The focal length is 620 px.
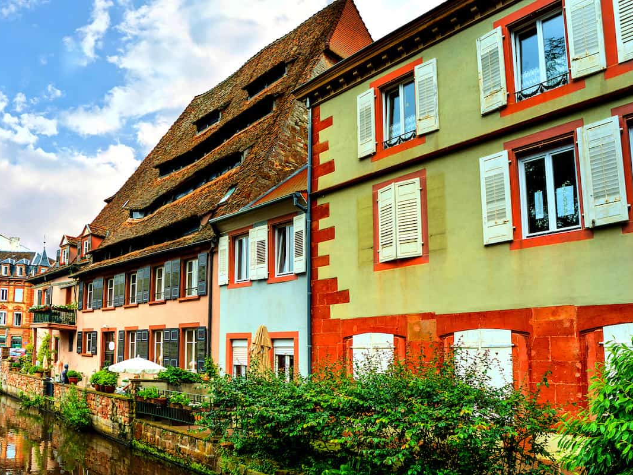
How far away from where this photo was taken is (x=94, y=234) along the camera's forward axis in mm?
29457

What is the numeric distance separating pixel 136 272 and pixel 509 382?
18330 mm

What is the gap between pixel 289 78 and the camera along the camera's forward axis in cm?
2144

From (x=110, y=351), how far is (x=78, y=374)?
1.59 metres

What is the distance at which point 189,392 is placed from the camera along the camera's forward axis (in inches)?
670

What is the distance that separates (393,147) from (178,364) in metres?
12.0

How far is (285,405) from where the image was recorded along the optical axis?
9.63m

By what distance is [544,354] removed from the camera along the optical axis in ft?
28.3

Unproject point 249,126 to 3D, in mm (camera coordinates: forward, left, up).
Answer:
(22164, 2402, 3963)

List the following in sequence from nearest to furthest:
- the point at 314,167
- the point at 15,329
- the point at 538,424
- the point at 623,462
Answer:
the point at 623,462, the point at 538,424, the point at 314,167, the point at 15,329

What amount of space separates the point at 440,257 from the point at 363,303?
6.91 ft

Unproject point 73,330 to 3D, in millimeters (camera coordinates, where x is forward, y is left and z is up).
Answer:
(29898, 11785, -4497)

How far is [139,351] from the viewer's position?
23.1 meters

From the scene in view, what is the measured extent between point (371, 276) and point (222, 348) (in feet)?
23.6

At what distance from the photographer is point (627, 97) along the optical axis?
815cm

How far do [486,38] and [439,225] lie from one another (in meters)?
3.12

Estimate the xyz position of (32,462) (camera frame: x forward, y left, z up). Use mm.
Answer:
(15600, 7189, -5679)

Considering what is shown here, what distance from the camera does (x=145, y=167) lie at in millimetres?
31632

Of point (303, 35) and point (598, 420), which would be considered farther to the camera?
point (303, 35)

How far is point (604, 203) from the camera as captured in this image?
8.13 m

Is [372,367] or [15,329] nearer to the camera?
[372,367]

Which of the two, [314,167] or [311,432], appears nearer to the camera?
[311,432]

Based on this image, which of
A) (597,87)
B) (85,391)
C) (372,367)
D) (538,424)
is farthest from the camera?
(85,391)
